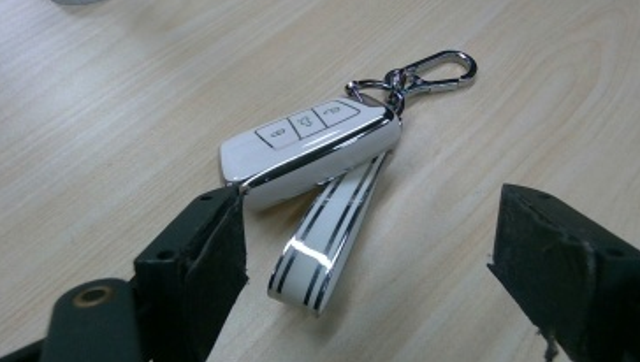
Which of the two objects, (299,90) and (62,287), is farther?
(299,90)

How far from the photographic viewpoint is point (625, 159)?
14.5cm

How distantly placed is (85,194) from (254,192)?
84mm

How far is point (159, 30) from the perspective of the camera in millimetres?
215

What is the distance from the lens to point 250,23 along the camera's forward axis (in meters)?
0.210

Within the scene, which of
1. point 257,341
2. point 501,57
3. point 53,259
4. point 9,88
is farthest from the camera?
point 9,88

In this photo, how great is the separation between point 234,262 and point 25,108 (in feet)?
0.558

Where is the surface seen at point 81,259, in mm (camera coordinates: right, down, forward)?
(-90, 30, 149)

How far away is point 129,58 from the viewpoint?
0.672ft

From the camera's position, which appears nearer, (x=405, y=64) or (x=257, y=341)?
(x=257, y=341)

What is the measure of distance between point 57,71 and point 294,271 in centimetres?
17.9

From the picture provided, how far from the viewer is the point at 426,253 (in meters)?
0.134

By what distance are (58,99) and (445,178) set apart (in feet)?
0.617

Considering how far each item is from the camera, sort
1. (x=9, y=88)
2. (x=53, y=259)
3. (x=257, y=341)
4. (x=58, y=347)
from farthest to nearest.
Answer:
(x=9, y=88) > (x=53, y=259) > (x=257, y=341) > (x=58, y=347)

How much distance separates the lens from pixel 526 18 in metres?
0.191

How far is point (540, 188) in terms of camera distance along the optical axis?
0.142 meters

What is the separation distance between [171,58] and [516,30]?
177 millimetres

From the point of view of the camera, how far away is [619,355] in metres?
0.064

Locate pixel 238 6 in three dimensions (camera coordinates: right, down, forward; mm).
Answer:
(-46, -99, 219)

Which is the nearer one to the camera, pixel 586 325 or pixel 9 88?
pixel 586 325

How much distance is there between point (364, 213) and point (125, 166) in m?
0.106

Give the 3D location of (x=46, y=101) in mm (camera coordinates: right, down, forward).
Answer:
(-134, -39, 195)

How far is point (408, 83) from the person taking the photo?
17.1 centimetres
